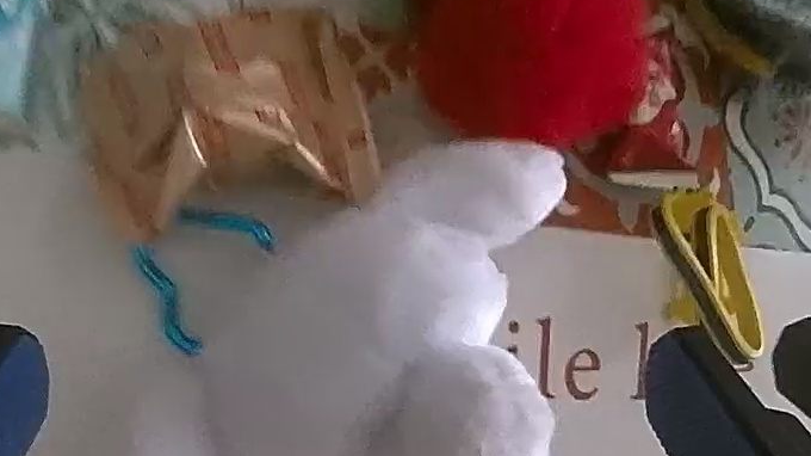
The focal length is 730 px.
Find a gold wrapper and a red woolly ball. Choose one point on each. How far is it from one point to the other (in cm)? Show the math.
Gold wrapper: pixel (231, 97), depth ≈ 19.2 cm
Red woolly ball: pixel (530, 43), depth ≈ 19.5 cm
Offset in the image plane ≈ 8.2 cm
Depth offset = 19.5 - 19.2 = 0.3 cm
Distance = √(offset in the image plane² + depth offset²) = √(8.2² + 0.3²) = 8.2 cm
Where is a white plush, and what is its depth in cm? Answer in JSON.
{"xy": [357, 383], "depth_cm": 15.5}
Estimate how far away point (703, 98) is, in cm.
26.0
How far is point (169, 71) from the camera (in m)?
0.20
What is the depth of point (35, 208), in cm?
20.8
